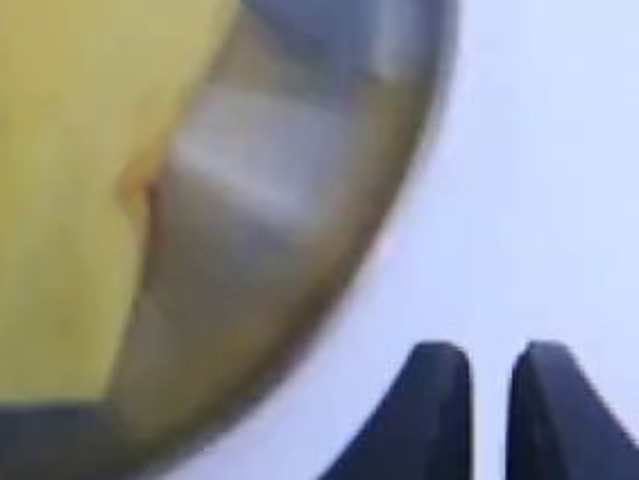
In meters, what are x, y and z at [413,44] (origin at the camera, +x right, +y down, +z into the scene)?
(0.022, -0.047, 0.267)

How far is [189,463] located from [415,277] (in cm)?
6.7

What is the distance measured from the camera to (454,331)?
0.854ft

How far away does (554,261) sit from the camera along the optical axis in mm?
258

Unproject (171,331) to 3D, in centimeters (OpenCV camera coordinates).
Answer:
(-3.4, 2.1, 26.9)

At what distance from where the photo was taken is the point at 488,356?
0.259 meters

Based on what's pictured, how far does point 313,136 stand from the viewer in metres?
0.268

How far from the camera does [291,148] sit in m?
0.269

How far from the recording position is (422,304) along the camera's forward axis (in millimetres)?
262

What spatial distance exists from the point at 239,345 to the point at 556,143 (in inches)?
3.47

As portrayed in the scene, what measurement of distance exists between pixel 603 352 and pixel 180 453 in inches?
3.93

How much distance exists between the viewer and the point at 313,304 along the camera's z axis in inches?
10.43

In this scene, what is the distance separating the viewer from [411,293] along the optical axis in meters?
0.263

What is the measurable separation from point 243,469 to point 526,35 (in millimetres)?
122

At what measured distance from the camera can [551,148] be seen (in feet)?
0.856

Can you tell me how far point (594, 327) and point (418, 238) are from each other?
0.152ft

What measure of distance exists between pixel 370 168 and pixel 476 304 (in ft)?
0.135

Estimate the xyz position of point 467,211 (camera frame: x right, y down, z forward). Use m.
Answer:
(0.035, -0.007, 0.263)
